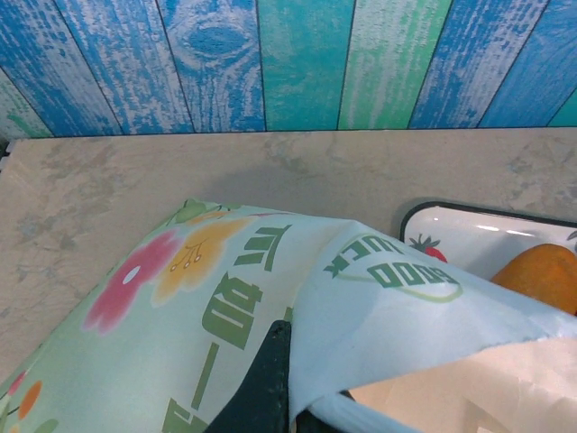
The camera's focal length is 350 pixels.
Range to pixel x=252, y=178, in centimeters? Depth: 41.1 centimeters.
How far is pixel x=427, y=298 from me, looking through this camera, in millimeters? Somewhere near 85 millimeters.
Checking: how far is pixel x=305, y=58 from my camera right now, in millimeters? About 386 millimeters.
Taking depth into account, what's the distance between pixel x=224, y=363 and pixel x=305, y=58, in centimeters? My estimate is 34.9 centimeters.
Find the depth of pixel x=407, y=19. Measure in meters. It's about 0.351 meters away.
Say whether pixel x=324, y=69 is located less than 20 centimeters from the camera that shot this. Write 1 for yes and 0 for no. 0
